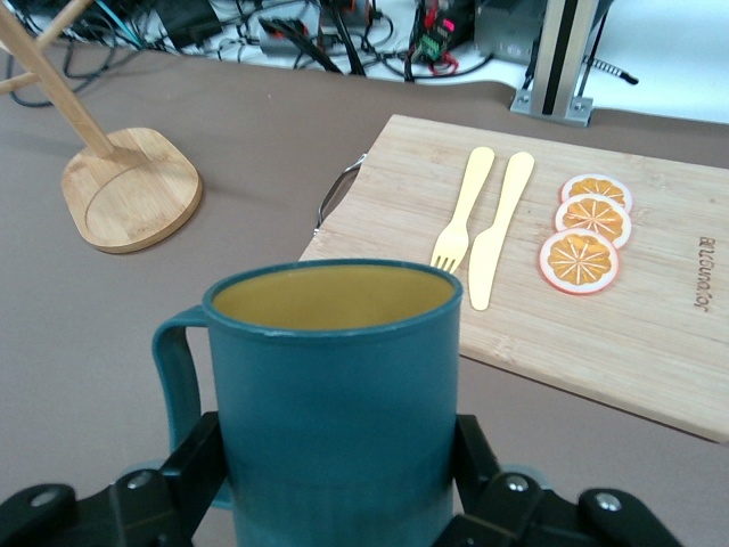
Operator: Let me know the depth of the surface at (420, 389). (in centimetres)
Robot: Its depth is about 10.8 cm.
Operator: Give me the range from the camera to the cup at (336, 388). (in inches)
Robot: Around 3.9 in.
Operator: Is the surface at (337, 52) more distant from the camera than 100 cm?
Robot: No
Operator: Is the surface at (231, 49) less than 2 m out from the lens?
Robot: Yes
